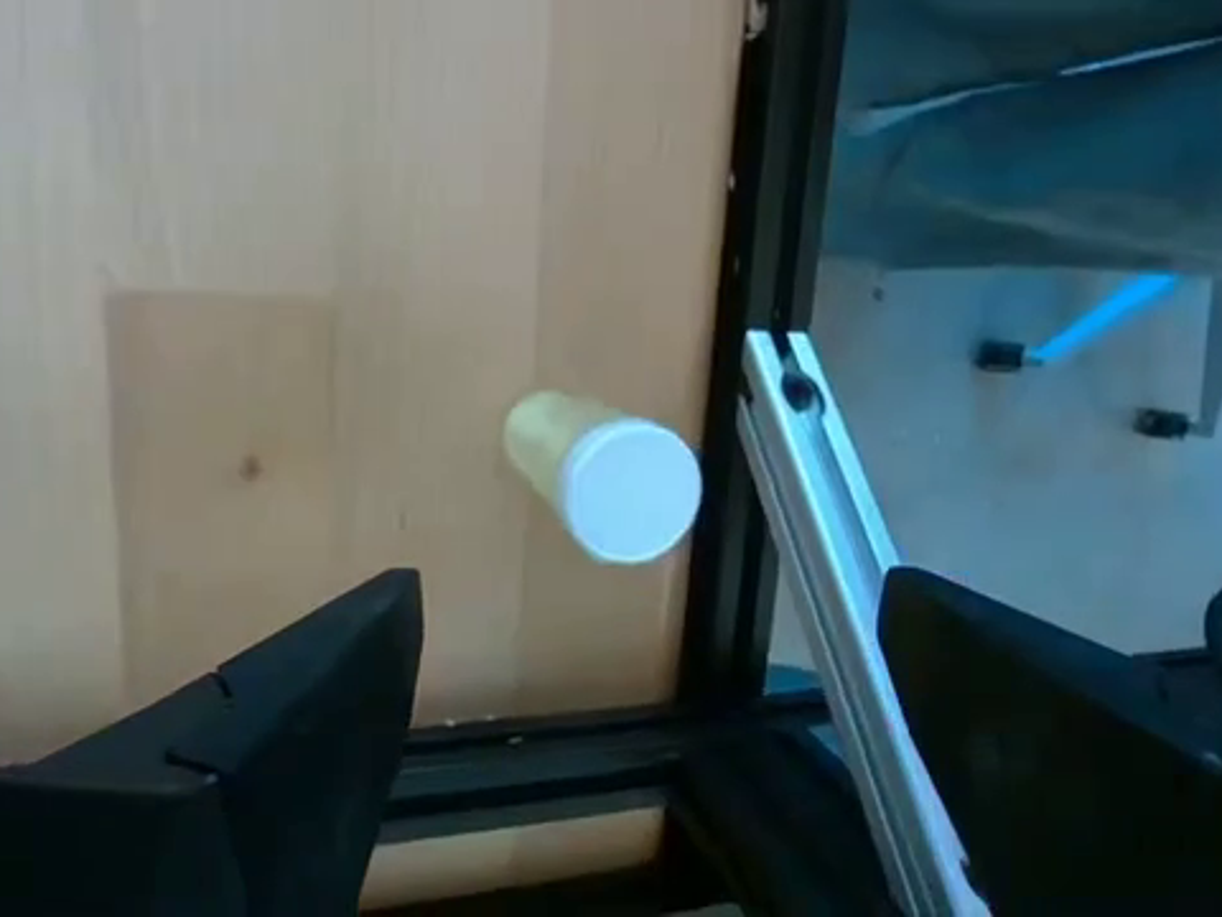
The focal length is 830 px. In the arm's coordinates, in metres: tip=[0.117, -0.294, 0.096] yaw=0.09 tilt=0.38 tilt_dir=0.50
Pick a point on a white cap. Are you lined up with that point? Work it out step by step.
White cap: pixel (627, 475)
Going straight down, the gripper lands at: (465, 463)
Offset right in the image ≈ 0.016 m
Offset up in the image ≈ 0.010 m
Image right, in the arm's axes = (cos(yaw), sin(yaw)) = (cos(0.09), sin(0.09)) = (0.996, 0.090)
Image up, in the arm's axes = (-sin(yaw), cos(yaw)) = (-0.090, 0.996)
Move = offset right × image right + offset up × image up = 0.016 × (0.996, 0.090) + 0.010 × (-0.090, 0.996) = (0.015, 0.011) m
New position = tip + move = (0.117, -0.294) + (0.015, 0.011) = (0.132, -0.283) m
Distance to move = √(0.015² + 0.011²) = 0.019 m
Lined up (within 0.02 m)? 0.019 < 0.02, so yes
